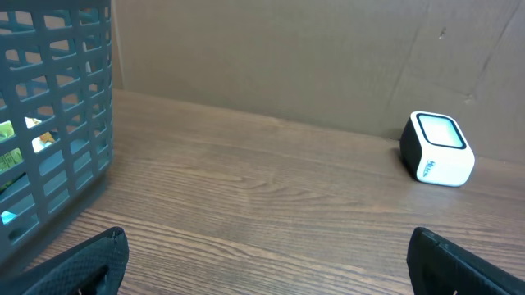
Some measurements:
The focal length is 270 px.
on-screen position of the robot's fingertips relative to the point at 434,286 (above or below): above
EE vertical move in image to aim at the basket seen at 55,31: up
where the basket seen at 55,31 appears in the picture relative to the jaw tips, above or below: above
